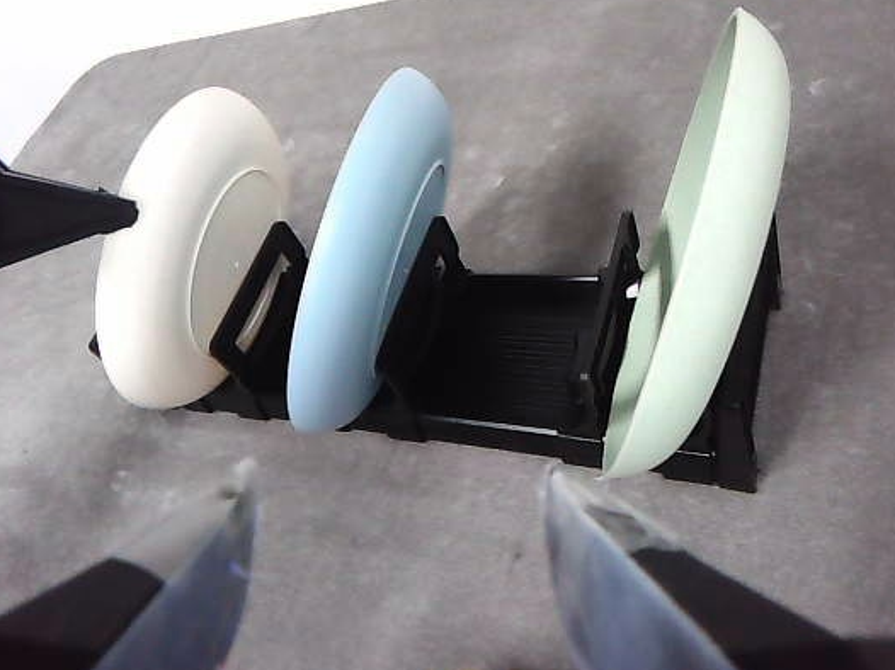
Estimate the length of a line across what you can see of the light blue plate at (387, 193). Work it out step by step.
Real size ≈ 18.0 cm
Edges: (304, 431), (429, 80)
Size in the image = √((429 - 304)² + (431 - 80)²) = 373 px
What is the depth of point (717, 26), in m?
0.554
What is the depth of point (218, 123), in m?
0.413
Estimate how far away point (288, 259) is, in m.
0.524
